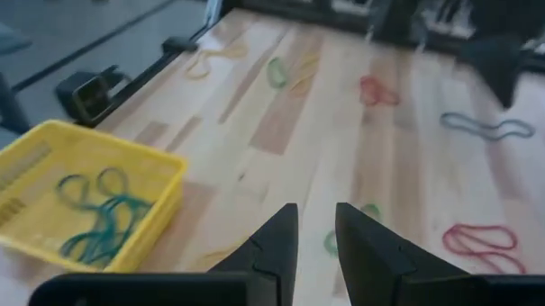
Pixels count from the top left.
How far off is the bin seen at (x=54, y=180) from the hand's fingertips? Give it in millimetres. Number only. 301
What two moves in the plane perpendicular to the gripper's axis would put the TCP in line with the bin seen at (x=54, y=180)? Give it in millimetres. 243 left / 60 down
